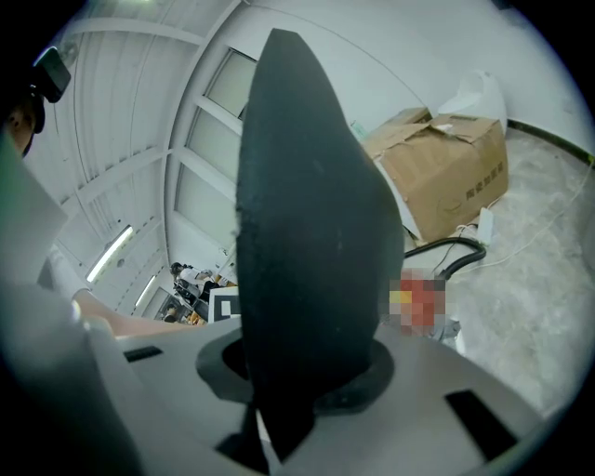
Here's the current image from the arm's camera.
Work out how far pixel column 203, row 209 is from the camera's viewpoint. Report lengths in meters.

2.539 m.

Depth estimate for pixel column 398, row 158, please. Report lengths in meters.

0.472 m.

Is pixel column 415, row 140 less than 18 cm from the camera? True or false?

False.

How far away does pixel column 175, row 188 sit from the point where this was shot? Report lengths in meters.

2.202 m.

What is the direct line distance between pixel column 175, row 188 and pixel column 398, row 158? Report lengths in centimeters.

347.3 cm.

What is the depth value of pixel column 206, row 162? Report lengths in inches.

74.4 in.

